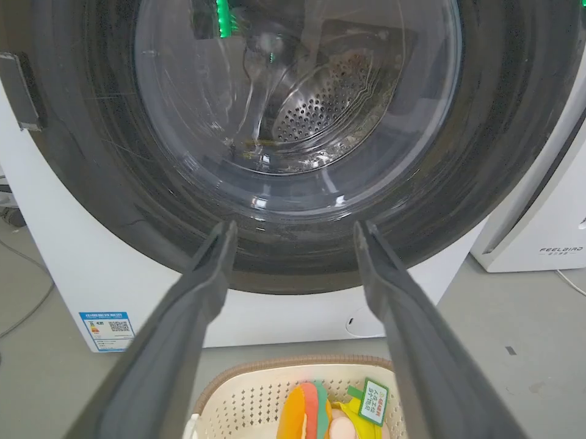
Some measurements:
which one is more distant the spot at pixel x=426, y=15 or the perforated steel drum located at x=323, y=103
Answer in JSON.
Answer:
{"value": "perforated steel drum located at x=323, y=103"}
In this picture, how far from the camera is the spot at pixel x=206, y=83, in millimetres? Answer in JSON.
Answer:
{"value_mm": 313}
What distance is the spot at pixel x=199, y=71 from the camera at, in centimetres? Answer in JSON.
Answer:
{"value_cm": 30.3}
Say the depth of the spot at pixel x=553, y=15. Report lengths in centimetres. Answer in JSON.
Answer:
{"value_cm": 22.4}
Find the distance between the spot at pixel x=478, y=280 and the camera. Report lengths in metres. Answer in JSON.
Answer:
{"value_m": 0.783}
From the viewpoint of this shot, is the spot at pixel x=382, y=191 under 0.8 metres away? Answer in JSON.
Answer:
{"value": true}
